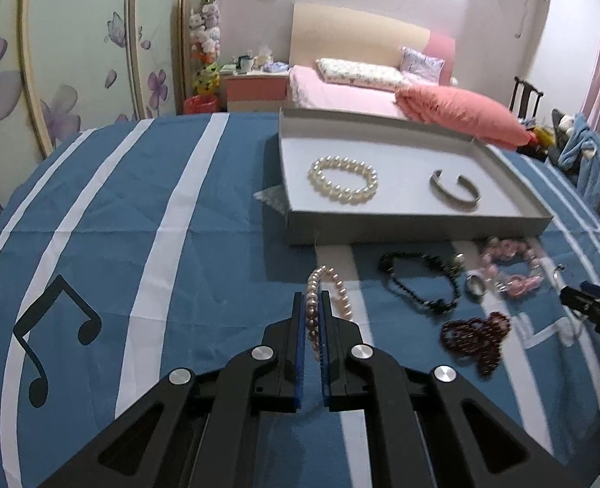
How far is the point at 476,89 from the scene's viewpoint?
1.967m

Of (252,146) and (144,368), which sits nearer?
(144,368)

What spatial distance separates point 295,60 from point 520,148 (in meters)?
2.028

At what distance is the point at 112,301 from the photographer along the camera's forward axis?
0.498 ft

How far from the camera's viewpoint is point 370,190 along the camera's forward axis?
0.815 ft

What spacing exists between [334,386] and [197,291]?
129mm

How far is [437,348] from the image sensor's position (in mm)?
152

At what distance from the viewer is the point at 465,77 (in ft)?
6.163

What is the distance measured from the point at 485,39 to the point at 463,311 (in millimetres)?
2977

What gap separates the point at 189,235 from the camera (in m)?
0.200

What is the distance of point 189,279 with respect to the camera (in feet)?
0.569

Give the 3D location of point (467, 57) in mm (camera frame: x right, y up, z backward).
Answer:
(1602, 1788, -1717)

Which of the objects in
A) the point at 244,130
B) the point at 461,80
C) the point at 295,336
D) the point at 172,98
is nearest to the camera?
the point at 295,336

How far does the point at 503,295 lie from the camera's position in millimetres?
181

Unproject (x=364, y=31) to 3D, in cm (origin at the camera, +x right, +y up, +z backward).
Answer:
(48.9, 166.6, -156.3)

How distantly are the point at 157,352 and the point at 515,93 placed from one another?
2.935 metres

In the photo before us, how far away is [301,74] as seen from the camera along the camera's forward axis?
160.8 centimetres

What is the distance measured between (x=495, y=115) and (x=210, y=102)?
1824 millimetres

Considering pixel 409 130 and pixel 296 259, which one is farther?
pixel 409 130

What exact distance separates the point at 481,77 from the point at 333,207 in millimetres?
2946

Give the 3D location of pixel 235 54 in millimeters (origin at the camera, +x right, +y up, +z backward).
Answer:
(-533, 1487, -1681)

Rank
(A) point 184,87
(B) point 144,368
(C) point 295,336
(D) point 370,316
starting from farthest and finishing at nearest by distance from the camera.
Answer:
(A) point 184,87 → (D) point 370,316 → (B) point 144,368 → (C) point 295,336
